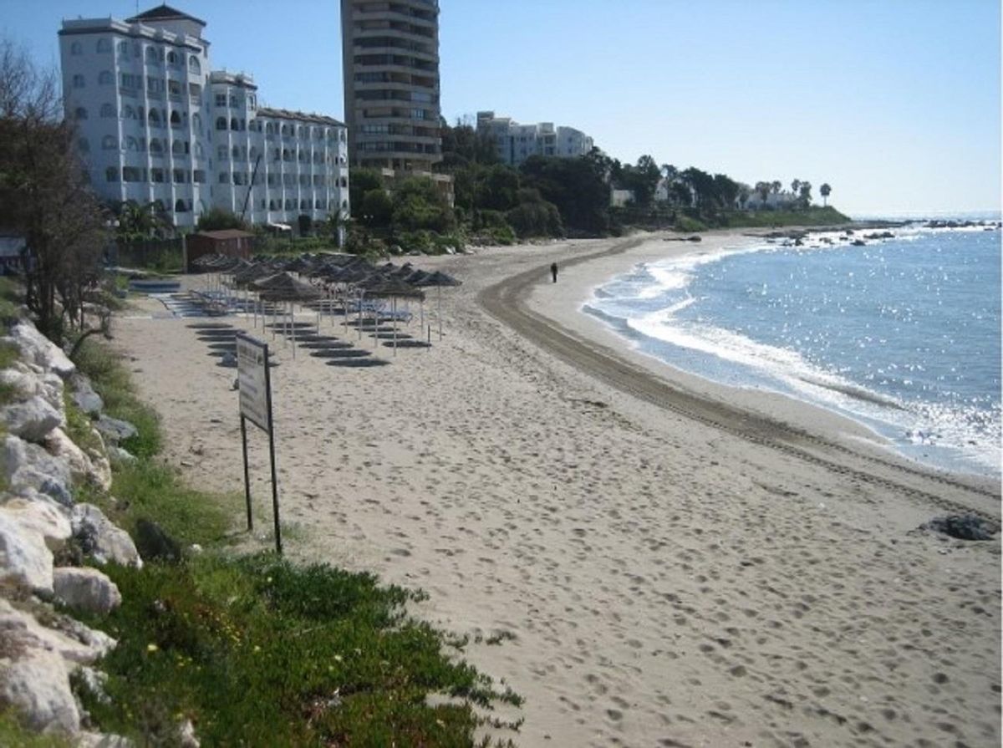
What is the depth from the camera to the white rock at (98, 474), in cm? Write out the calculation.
Edge pixels: (97, 452), (100, 490)
Physical span parallel to the image plane ≈ 38.6 cm
Span in the image = sqrt((100 - 97)^2 + (490 - 452)^2) = 38 px
Focal length ≈ 960 px
Distance from the camera = focal length * physical span / span in the image = 960 * 38.6 / 38 = 975.2 cm
